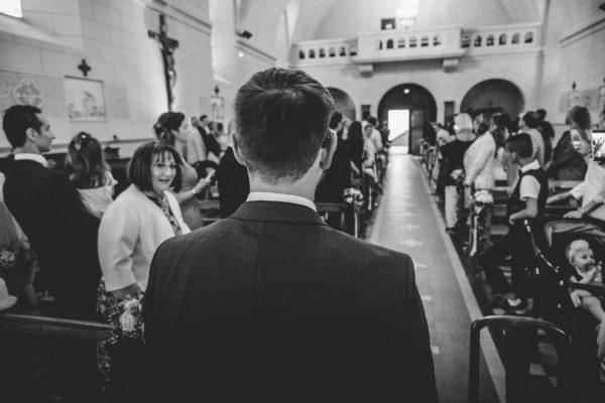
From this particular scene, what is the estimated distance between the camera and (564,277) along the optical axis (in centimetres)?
307

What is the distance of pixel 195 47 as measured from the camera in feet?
35.3

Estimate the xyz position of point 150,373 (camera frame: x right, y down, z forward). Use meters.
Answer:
(-0.39, 0.45, 1.02)

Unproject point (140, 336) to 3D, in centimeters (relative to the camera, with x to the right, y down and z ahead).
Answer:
(-72, 60, 176)

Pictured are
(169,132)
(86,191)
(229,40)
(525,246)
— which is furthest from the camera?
(229,40)

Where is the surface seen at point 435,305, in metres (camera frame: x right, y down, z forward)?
(1.46, 1.15, 4.35)

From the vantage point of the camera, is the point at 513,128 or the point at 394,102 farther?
the point at 394,102

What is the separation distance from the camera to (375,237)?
689 cm

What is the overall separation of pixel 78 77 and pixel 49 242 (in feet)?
16.8

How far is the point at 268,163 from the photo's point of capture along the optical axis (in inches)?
36.3

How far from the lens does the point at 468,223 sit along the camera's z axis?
20.8 ft

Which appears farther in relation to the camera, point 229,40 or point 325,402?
point 229,40

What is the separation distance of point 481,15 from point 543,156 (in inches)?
640

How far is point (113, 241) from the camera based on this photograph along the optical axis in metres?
2.21

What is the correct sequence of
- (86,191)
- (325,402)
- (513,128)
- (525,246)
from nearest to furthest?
1. (325,402)
2. (86,191)
3. (525,246)
4. (513,128)

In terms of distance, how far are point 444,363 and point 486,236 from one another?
219cm

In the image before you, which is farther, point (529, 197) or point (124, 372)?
point (529, 197)

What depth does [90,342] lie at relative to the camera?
2797mm

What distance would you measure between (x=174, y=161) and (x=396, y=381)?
210 cm

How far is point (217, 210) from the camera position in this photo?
5883 mm

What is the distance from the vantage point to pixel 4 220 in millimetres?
2734

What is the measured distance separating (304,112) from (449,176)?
656 cm

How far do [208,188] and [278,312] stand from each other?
495 centimetres
